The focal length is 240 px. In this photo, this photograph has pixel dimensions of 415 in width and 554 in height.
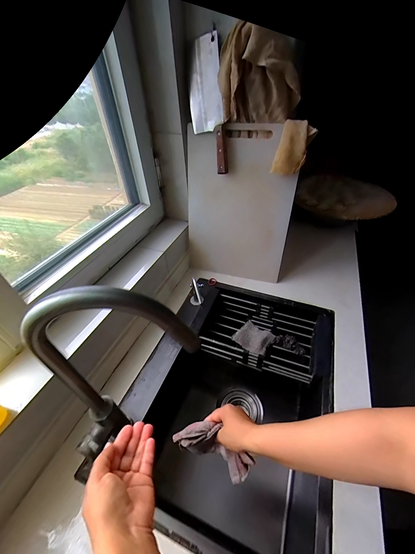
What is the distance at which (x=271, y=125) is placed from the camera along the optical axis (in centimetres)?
57.0

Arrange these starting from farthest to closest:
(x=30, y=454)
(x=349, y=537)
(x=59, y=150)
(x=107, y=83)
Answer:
(x=59, y=150) > (x=107, y=83) > (x=30, y=454) > (x=349, y=537)

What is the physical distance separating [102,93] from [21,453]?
870 mm

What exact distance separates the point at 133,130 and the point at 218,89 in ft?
0.826

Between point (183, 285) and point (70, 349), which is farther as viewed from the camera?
point (183, 285)

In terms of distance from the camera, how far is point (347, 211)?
0.886 metres

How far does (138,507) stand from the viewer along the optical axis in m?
0.272

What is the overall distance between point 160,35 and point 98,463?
2.793 ft

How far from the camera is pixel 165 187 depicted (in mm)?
824

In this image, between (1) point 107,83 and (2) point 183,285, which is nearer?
(1) point 107,83

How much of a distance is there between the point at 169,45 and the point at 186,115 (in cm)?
14.3

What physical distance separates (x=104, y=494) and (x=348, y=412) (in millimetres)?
330

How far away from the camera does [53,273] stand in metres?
0.590

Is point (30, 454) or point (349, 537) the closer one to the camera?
point (349, 537)

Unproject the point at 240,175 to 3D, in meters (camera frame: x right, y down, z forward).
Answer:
(0.094, -0.288, 0.673)

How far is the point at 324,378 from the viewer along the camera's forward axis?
22.74 inches

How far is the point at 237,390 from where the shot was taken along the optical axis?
77.6 centimetres

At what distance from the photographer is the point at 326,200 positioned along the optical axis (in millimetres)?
1040

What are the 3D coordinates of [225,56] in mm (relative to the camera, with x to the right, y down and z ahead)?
(41, -509, 547)

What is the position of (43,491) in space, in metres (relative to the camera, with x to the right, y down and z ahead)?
(-0.326, 0.426, 0.470)

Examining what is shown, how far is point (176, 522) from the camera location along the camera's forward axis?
40.6 cm

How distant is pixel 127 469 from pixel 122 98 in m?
0.785

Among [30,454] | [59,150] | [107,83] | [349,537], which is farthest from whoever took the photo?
[59,150]
